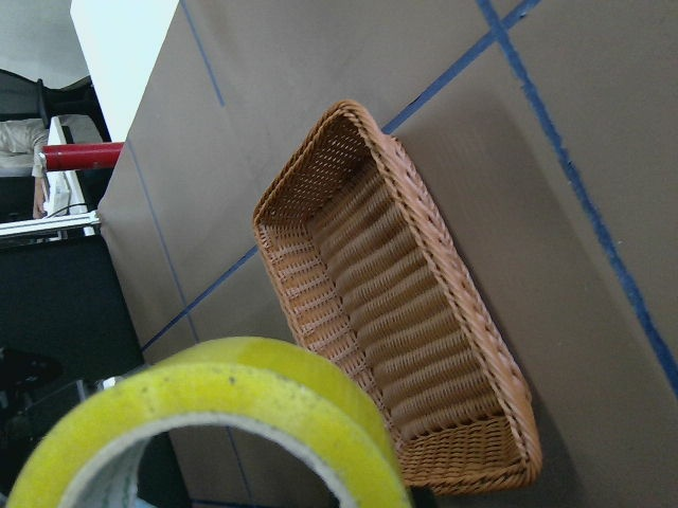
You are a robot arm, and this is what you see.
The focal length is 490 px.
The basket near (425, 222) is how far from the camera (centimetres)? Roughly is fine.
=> 39 centimetres
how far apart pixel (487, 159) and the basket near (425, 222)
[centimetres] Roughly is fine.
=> 8 centimetres
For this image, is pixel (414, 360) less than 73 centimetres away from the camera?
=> yes
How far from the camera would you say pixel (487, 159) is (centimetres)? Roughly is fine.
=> 40 centimetres
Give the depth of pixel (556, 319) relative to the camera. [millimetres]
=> 385 millimetres
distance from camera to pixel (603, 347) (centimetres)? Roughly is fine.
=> 36 centimetres
